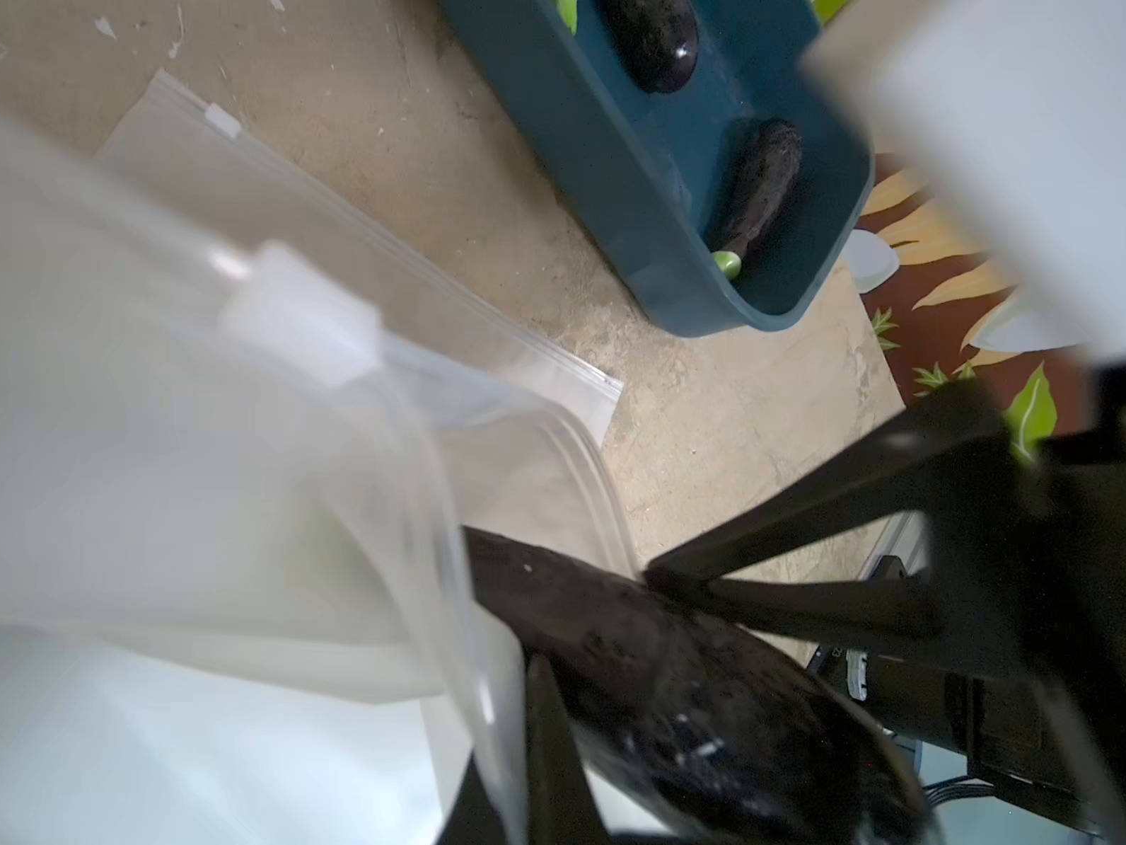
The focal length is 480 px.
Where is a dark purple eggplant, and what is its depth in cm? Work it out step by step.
Pixel: (704, 723)
Edges: (625, 792), (744, 630)
Apparent size = √((744 - 625)² + (792 - 630)²) = 201 px
Physical size ≈ 3.9 cm
Distance = focal length × physical size / apparent size = 480 × 3.9 / 201 = 9.3 cm
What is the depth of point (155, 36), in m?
0.193
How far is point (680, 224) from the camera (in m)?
0.232
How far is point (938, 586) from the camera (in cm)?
10.0
